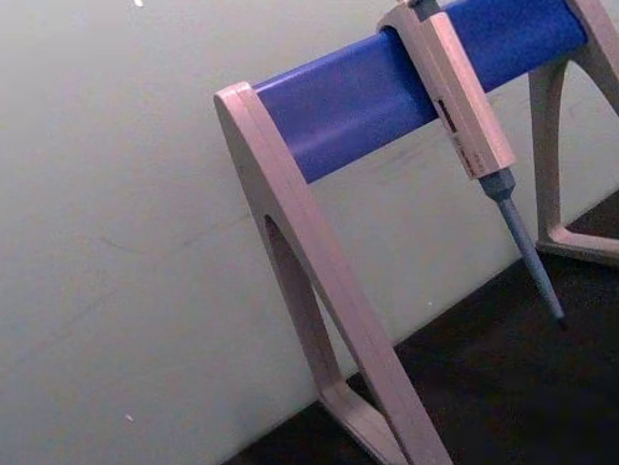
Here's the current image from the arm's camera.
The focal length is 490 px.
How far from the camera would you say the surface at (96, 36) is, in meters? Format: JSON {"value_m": 0.326}
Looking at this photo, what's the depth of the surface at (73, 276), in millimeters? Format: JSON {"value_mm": 356}
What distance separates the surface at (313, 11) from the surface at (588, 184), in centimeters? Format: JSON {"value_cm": 33.0}
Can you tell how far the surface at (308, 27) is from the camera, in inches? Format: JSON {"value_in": 14.7}
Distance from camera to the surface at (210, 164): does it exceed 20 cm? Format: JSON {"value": true}
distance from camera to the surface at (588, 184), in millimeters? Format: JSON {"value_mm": 501}
